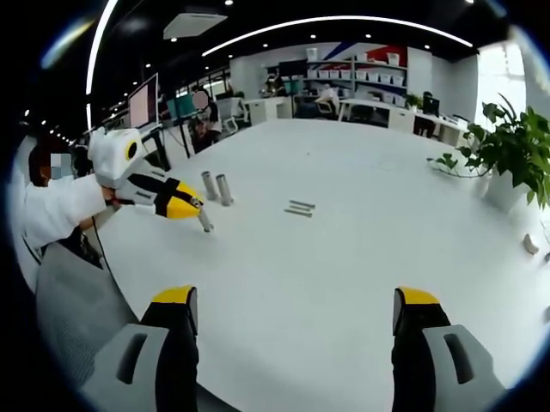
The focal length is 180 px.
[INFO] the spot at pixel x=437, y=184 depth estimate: 373 mm
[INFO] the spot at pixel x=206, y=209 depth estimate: 367 mm
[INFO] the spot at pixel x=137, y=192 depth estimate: 188 mm
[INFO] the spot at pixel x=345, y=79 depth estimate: 3929 mm
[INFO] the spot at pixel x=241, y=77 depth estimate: 4633 mm
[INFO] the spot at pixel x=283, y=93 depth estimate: 3845 mm
